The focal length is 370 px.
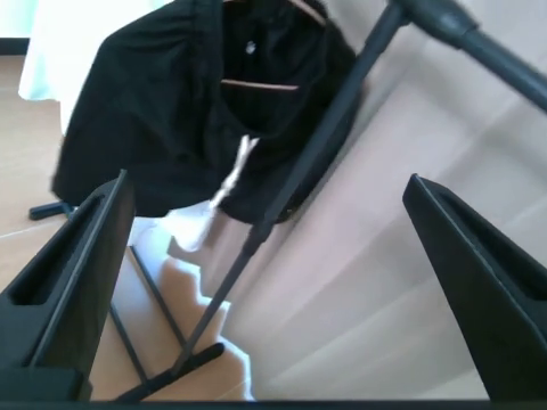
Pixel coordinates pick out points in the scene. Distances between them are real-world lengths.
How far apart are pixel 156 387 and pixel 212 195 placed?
786 millimetres

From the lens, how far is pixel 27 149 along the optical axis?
141.6cm

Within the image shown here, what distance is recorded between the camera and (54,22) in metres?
0.646

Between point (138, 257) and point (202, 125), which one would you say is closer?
point (202, 125)

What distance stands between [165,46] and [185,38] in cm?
3.2

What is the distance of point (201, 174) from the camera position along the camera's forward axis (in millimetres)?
640

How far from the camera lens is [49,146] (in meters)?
1.464

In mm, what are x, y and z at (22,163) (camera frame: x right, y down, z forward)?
(-995, -165, 1365)

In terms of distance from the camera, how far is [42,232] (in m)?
1.237

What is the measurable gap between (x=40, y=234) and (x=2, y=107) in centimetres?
68.5

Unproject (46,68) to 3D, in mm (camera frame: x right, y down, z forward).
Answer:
(-470, -282, 716)

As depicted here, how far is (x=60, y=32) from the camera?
2.160ft

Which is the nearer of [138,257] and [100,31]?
[100,31]

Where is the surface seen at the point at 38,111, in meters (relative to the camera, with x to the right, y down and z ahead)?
(-1.055, -0.422, 1.552)

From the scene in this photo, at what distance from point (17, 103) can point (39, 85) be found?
40.74 inches

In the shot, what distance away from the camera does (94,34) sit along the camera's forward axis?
656mm

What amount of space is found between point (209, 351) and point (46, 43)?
1048 millimetres

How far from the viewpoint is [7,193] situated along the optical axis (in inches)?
50.04

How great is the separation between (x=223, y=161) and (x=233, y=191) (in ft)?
0.325

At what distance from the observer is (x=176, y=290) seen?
4.452 feet
